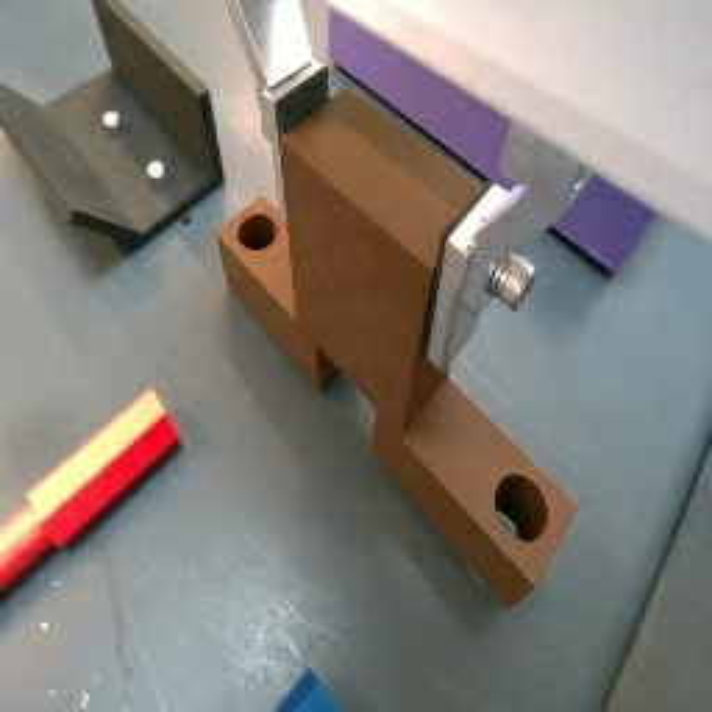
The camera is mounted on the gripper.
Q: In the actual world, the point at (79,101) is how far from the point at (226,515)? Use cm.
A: 24.1
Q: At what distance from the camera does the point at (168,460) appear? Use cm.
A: 19.7
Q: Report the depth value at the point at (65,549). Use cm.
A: 18.0
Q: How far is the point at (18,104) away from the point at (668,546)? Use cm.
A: 38.8
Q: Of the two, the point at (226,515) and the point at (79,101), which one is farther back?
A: point at (79,101)
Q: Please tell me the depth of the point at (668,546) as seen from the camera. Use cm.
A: 19.2
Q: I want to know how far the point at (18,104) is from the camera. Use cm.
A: 25.6
